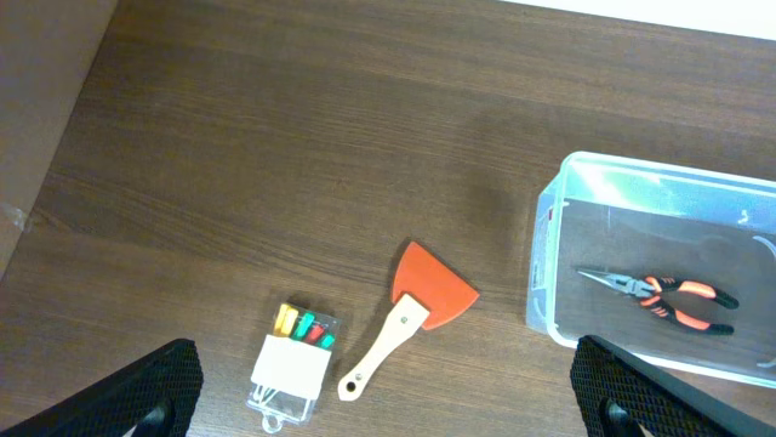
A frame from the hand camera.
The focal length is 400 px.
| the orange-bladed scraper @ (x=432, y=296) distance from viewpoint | 0.44 m. |
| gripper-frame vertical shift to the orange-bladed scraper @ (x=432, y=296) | 0.20 m down. |
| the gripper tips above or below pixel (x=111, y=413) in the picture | Above. |
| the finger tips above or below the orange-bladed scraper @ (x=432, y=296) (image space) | Below. |
